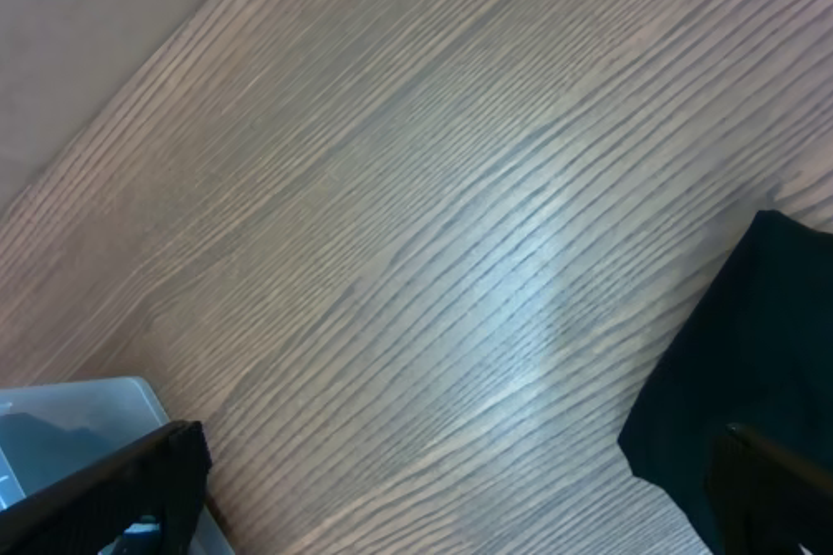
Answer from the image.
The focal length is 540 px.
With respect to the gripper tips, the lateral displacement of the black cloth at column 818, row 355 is 0.189 meters right.
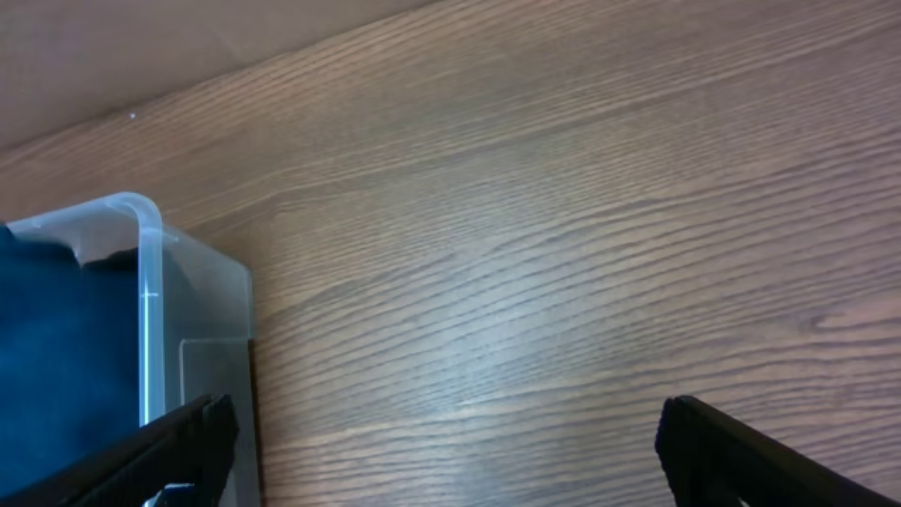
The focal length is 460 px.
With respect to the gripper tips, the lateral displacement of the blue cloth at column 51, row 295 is 0.317 meters left.
